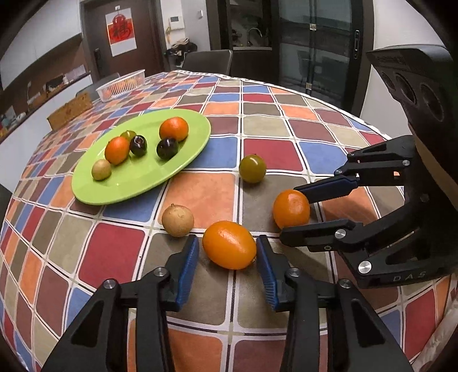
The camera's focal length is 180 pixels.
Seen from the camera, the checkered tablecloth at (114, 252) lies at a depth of 5 in.
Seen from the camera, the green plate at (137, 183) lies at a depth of 7 in.
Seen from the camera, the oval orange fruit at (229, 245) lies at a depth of 4 in.
